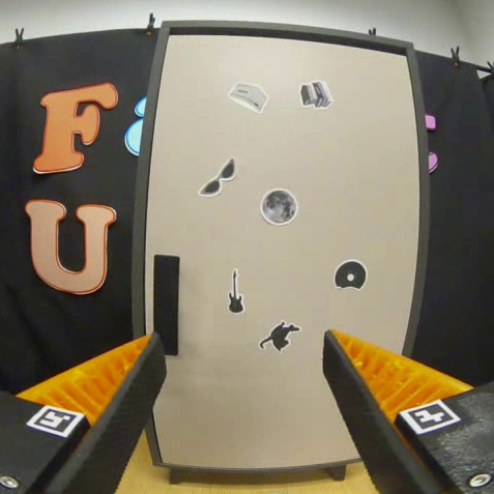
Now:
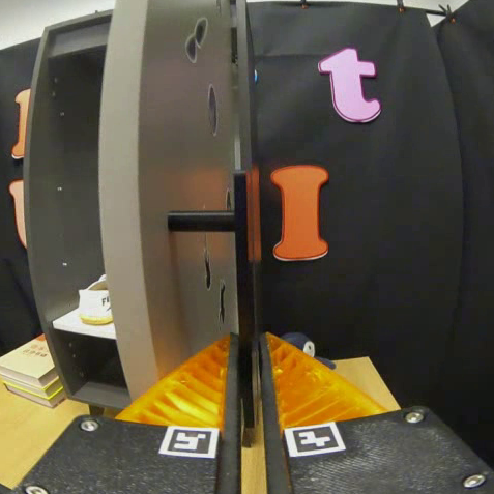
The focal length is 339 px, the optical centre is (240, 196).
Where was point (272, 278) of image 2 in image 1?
hidden
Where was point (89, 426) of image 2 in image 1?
on the gripper
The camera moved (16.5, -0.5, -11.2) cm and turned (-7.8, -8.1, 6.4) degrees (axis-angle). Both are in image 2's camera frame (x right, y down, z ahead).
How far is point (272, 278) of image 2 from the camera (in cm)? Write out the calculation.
In image 1: hidden, so can't triangulate
Depth by eye ≈ 61.3 cm
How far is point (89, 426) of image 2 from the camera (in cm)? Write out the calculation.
In image 1: it moves with the camera, so can't triangulate
Depth by eye ≈ 5.9 cm
